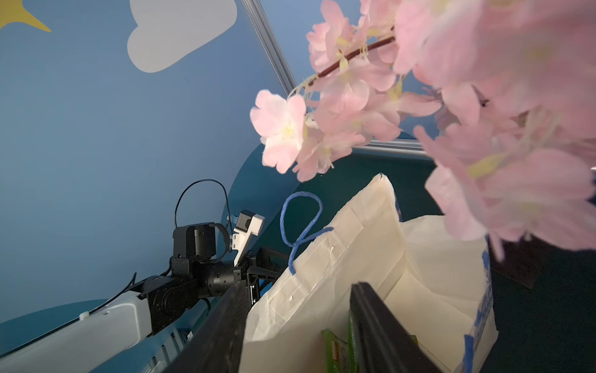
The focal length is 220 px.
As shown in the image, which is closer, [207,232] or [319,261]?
[319,261]

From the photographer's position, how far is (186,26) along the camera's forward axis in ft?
1.757

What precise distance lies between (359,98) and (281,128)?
49mm

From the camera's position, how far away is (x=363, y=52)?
5.30 inches

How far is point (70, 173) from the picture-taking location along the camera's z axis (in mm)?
453

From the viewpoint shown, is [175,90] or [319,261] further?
[175,90]

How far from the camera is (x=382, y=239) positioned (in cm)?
34.7

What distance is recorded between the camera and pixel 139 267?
0.578m

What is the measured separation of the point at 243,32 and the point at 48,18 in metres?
0.414

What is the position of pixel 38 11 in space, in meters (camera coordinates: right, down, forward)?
(-0.482, -0.302, 0.379)

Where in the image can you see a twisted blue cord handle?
(300, 221)

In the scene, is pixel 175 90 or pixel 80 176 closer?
pixel 80 176

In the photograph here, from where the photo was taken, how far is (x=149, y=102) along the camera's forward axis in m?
0.517

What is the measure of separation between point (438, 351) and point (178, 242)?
473 mm

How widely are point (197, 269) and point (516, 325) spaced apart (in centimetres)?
52.5

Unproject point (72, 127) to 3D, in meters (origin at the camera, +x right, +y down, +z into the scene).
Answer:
(-0.474, -0.114, 0.440)

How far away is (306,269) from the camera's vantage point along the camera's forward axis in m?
0.285

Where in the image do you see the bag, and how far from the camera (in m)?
(336, 355), 0.336 m

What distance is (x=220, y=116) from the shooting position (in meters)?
0.636
